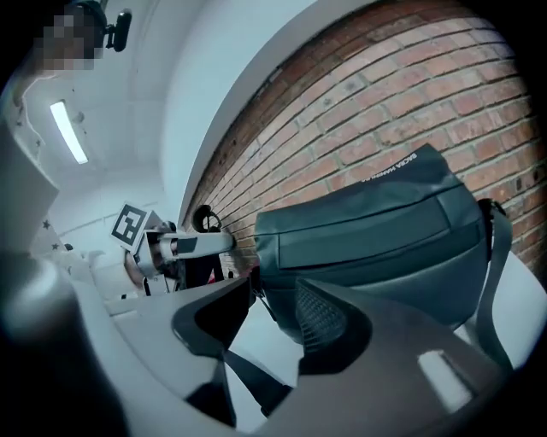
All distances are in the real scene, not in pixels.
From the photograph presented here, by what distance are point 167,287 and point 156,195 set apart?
109.27 inches

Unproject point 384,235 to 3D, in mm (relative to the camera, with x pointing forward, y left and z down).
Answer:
(102, -110, 18)

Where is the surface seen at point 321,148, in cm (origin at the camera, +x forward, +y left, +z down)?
(34.8, -15.0, -20.7)

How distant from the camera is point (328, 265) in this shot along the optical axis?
0.448ft

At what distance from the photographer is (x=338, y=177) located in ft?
1.124

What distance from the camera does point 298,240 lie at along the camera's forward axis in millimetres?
168

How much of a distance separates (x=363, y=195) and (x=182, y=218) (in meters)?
2.228

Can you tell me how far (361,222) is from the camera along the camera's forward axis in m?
0.122

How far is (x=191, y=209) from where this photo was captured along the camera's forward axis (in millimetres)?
1459

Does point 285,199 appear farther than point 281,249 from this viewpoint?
Yes

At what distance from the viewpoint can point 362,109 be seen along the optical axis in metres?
0.237

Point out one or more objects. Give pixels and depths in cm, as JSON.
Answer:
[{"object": "black bag", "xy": [377, 230], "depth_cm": 10.8}]

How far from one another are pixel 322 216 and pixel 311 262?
59 mm

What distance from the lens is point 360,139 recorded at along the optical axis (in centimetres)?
27.2

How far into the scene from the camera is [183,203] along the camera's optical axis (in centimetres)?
124.2

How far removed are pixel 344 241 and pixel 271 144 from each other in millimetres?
463

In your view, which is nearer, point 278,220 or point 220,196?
point 278,220

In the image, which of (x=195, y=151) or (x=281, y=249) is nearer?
(x=281, y=249)
